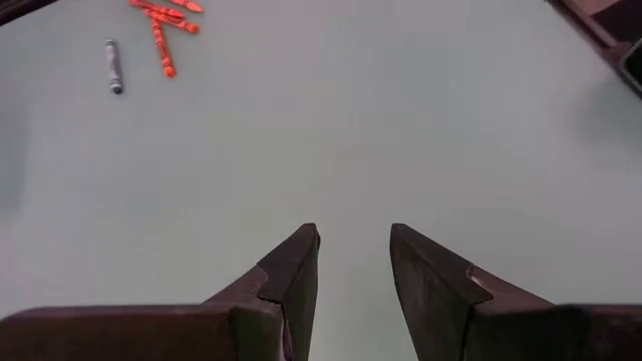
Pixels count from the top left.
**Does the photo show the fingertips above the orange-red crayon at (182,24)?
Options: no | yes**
no

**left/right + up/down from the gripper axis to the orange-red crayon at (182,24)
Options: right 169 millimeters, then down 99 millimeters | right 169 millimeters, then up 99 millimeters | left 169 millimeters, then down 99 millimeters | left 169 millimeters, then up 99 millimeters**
left 169 millimeters, then up 99 millimeters

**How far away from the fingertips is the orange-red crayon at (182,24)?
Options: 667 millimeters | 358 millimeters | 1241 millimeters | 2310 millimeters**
358 millimeters

